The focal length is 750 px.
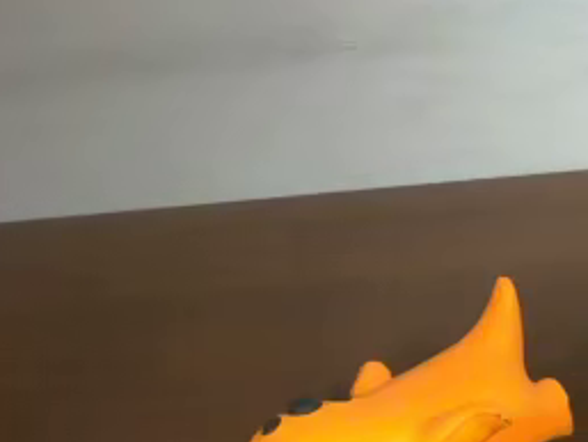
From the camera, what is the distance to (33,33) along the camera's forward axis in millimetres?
662

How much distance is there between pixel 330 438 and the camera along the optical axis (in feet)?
0.886

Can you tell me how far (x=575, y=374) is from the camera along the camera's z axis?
364 mm

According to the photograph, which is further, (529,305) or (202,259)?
(202,259)

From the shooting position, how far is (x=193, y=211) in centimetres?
67.9

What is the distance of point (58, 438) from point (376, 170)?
0.333 meters

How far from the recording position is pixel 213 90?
641 mm

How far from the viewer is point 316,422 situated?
275mm

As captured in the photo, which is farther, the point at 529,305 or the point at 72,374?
the point at 72,374

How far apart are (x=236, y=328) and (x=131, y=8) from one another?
0.955 feet

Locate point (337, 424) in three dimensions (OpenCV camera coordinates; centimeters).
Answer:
(1.7, 7.6, 27.5)

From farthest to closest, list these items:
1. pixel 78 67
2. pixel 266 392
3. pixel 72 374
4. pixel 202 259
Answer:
1. pixel 78 67
2. pixel 202 259
3. pixel 72 374
4. pixel 266 392

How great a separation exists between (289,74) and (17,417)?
325 mm

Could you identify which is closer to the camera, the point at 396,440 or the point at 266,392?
the point at 396,440

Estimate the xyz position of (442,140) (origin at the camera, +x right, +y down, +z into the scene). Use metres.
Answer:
(0.124, -0.066, 0.610)

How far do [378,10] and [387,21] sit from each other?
0.43 inches

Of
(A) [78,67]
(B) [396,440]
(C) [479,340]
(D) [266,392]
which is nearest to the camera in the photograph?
(B) [396,440]

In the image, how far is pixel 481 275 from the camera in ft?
1.555

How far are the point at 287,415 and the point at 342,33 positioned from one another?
383 mm

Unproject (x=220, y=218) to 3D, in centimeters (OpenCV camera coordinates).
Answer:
(-5.8, -0.1, 65.0)

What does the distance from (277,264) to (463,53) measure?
0.712ft

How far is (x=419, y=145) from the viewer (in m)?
0.616

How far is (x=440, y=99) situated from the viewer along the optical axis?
23.43 inches
